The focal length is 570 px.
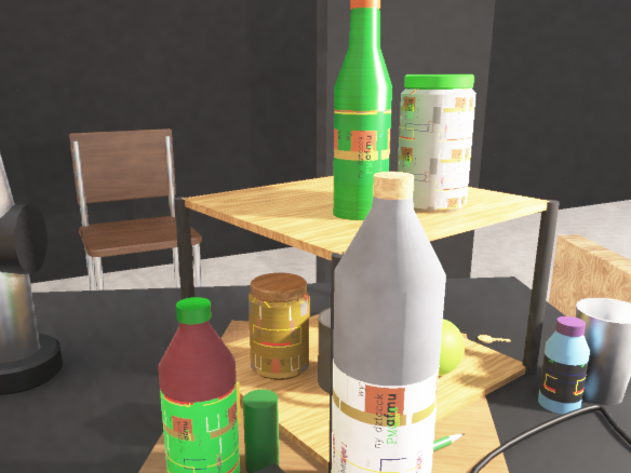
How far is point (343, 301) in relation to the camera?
1.465 feet

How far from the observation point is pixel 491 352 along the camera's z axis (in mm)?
812

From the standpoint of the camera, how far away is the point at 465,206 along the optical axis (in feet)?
2.257

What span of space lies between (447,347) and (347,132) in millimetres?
298

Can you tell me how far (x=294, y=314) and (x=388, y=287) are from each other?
0.302 m

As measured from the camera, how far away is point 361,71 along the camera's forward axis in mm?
587

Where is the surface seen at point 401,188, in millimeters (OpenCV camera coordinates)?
(64, -36, 430)

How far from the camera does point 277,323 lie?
70.4 centimetres

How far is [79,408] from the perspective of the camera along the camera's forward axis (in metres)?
0.684

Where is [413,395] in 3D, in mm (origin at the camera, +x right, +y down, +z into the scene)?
(76, 124, 449)

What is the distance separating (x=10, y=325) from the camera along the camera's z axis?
2.338ft

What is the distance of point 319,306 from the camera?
0.999 meters

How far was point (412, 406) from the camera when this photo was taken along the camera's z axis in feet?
1.480

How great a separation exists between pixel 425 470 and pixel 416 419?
0.058 m

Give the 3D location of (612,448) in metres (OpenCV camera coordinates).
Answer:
(0.319, 0.229, 0.625)

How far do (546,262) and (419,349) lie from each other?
0.360 m
